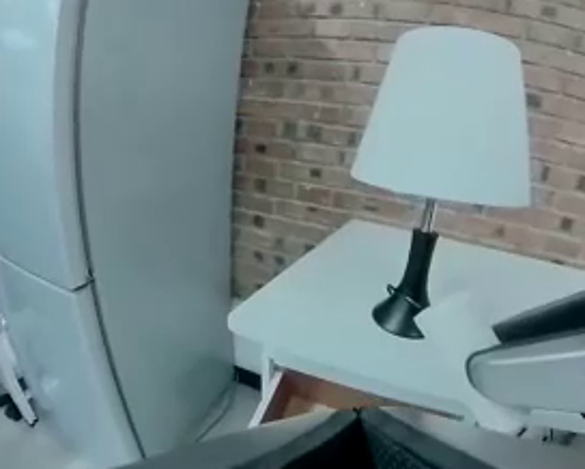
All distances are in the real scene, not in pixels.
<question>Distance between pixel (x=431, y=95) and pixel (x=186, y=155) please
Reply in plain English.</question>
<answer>Roughly 0.640 meters in a straight line.</answer>
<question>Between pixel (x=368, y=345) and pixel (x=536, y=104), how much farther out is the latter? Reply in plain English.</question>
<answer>by 0.262 meters</answer>
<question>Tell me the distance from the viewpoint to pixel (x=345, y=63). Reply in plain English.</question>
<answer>It's roughly 0.829 meters from the lens.</answer>
